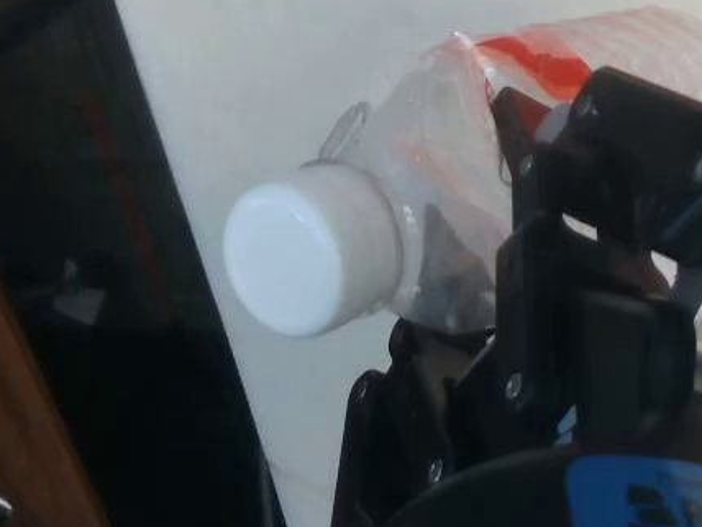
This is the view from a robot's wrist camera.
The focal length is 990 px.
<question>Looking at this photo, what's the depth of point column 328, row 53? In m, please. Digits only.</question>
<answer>0.551</answer>
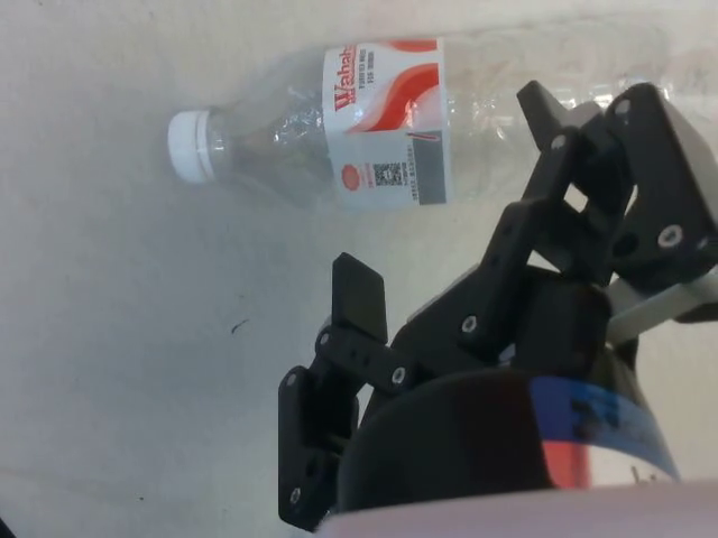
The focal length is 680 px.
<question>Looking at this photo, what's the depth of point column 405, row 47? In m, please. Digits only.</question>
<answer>0.275</answer>
